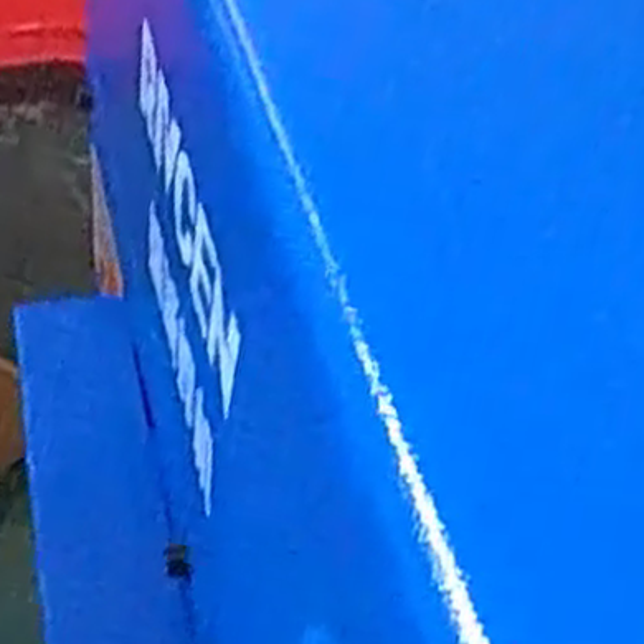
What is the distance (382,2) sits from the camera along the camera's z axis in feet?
2.154

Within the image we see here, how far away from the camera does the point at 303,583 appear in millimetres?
554

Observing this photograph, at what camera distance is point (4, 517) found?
0.777 meters

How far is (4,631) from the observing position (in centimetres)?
73.1

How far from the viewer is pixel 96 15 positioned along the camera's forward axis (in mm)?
626
